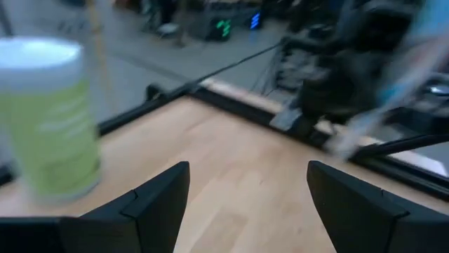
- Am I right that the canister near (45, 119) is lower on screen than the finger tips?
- No.
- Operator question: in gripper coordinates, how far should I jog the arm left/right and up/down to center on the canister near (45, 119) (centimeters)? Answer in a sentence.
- In the tool frame, pointing the fingers straight at the canister near (45, 119) calls for a shift of 22.2 centimeters to the left and 2.5 centimeters down.
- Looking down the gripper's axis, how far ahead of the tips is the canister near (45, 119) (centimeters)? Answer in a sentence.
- The fingertips would come level with the canister near (45, 119) after a forward move of 15.4 centimeters.
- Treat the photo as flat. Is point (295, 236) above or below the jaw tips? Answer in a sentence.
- In the photo, point (295, 236) is below the jaw tips.
